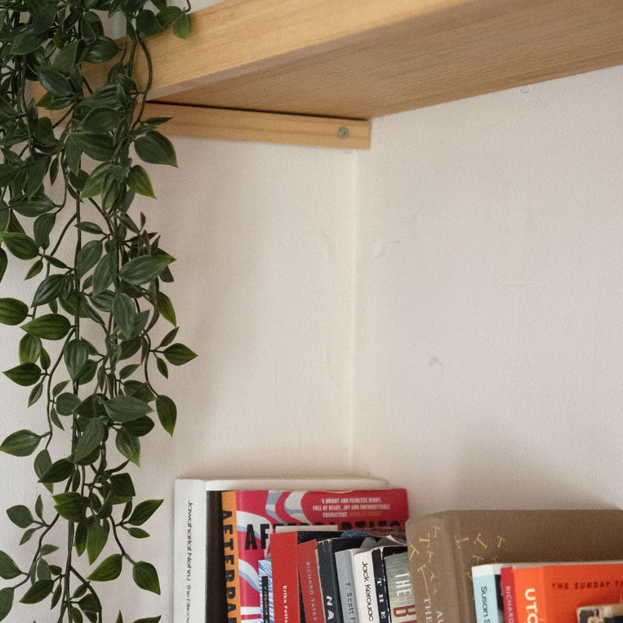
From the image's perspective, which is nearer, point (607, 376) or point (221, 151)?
point (607, 376)

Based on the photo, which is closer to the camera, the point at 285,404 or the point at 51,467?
the point at 51,467

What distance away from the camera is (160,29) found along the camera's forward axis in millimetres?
1001

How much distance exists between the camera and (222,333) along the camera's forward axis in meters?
1.21

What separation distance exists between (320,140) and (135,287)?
0.35 m

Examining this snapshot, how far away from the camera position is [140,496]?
1.15 meters

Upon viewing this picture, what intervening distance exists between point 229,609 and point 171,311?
0.28m

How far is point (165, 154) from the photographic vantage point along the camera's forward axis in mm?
996

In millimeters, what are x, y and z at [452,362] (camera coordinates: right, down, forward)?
(136, 49, 1157)

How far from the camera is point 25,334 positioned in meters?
1.02

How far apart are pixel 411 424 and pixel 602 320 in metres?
0.27

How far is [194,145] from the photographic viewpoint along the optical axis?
121cm

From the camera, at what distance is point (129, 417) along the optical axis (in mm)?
976

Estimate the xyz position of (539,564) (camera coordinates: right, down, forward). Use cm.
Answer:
(16, 18, 84)

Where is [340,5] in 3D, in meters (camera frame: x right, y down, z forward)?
(0.02, -0.20, 0.82)

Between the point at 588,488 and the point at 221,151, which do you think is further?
the point at 221,151

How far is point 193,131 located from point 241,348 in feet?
0.71

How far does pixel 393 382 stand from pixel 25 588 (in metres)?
0.41

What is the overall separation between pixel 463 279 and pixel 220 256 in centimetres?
24

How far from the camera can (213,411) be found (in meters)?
1.20

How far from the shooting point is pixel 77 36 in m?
1.00
